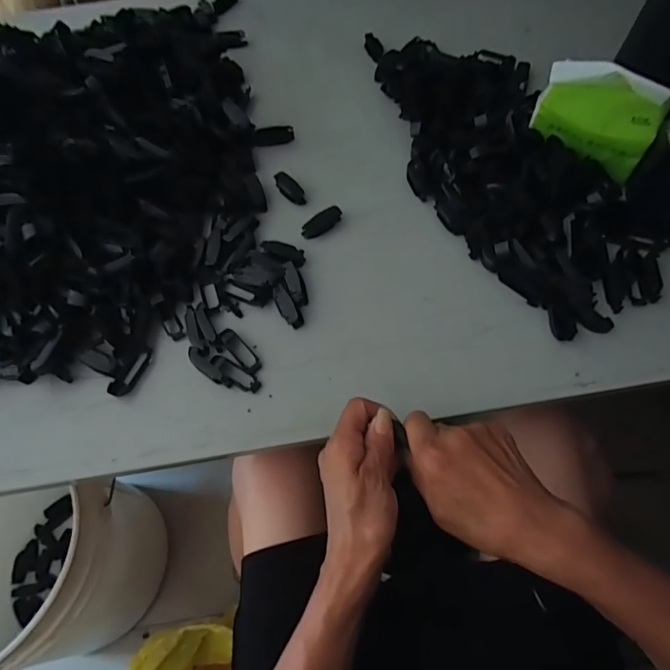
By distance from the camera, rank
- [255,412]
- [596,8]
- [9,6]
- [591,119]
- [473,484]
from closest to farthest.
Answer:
[473,484], [255,412], [591,119], [596,8], [9,6]

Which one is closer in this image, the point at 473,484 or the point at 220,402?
the point at 473,484

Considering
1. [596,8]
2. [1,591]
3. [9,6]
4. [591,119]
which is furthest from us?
[9,6]

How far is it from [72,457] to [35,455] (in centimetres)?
3.9

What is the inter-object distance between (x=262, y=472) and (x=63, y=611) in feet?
1.193

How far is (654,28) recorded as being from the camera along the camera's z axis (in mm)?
520

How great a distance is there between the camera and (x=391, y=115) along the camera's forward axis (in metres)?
0.587

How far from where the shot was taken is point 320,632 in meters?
0.299

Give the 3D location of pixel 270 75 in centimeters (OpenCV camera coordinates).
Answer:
(-9.0, -36.6, 65.1)

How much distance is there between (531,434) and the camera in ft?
1.556

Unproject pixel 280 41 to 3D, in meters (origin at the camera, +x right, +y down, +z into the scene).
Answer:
(-0.082, -0.441, 0.695)

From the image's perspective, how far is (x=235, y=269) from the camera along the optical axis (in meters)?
0.495

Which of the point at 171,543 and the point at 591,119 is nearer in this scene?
the point at 591,119

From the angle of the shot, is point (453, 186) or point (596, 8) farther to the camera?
point (596, 8)

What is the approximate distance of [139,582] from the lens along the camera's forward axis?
78.7cm

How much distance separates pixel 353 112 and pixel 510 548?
0.531 metres

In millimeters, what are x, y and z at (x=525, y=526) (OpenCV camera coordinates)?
(119, 120, 289)

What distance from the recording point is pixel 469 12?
0.719 m

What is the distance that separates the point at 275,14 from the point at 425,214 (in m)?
0.471

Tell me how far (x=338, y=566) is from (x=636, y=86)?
1.758 feet

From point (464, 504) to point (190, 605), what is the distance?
0.777 metres

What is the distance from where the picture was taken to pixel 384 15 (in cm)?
72.2

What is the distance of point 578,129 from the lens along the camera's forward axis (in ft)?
1.632
